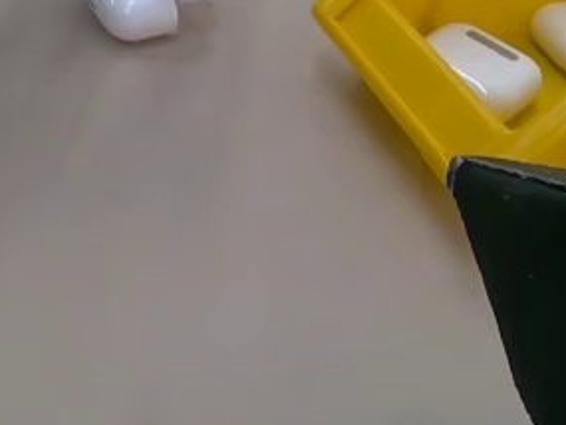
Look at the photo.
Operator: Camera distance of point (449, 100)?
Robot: 0.285 m
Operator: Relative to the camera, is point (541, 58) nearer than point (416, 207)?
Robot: No
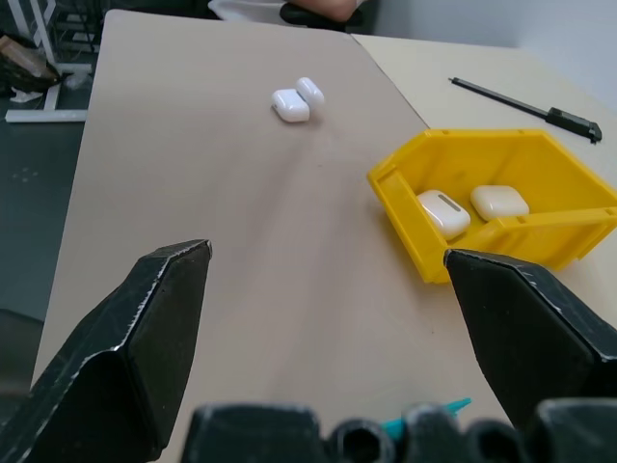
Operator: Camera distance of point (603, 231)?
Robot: 0.286 m
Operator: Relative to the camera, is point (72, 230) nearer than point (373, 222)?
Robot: Yes
